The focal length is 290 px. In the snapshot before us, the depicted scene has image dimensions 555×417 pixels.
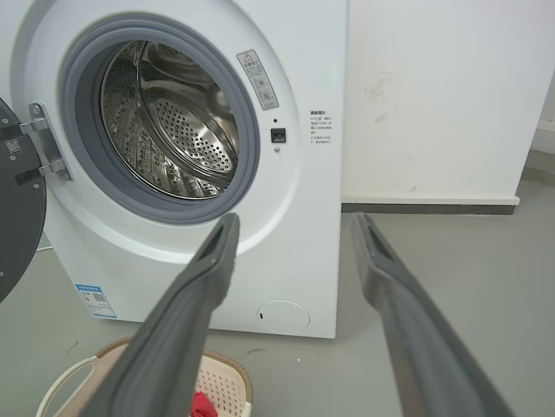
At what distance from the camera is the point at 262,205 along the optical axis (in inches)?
19.91

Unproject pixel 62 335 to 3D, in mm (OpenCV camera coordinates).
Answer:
(-554, 325, 741)

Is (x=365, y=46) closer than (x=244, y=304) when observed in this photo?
No

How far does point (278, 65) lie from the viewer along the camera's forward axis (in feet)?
1.26

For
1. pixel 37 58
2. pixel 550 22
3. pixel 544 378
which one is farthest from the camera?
pixel 550 22

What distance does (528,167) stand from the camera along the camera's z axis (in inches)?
49.94

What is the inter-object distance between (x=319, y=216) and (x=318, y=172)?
79 mm

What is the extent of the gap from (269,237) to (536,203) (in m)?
1.21

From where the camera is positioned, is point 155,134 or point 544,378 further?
point 155,134

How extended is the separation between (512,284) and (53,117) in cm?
113.1

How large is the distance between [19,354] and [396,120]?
48.84 inches

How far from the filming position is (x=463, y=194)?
3.343 feet

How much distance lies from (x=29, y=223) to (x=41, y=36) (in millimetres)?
299

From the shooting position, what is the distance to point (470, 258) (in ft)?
2.82

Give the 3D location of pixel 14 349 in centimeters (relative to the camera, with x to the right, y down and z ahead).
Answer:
(-65.8, 35.3, 71.2)

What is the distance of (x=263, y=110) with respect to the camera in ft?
1.39

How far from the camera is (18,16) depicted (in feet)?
1.31

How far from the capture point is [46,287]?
90.7 cm

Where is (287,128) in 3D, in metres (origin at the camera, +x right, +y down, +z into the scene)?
(0.015, -0.121, 0.428)

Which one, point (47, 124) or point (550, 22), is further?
point (550, 22)

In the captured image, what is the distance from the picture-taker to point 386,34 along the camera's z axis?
32.18 inches

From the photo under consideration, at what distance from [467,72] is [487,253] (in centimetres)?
56.6

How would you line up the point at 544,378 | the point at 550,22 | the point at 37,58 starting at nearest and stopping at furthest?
the point at 37,58
the point at 544,378
the point at 550,22
